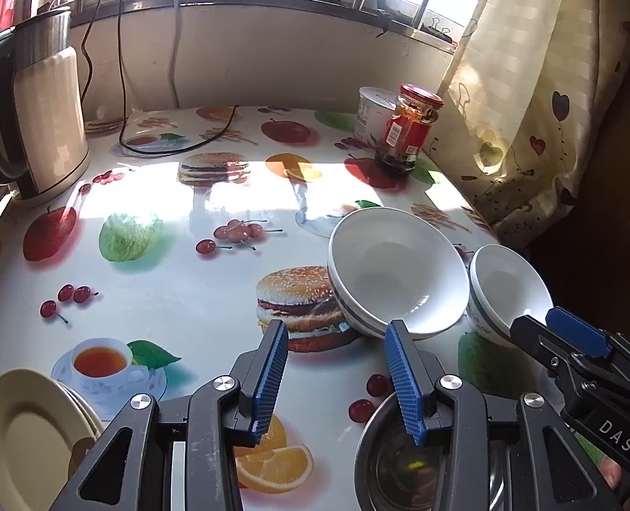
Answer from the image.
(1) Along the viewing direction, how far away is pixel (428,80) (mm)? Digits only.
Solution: 536
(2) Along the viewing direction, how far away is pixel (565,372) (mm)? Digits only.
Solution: 89
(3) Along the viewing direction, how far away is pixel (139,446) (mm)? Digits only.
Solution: 50
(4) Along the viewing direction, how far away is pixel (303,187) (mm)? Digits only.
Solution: 342
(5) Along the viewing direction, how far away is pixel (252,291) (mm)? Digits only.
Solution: 237
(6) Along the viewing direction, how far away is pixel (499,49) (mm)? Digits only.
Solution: 350
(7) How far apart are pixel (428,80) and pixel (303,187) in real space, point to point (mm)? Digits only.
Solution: 464
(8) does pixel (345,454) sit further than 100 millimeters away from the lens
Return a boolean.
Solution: True
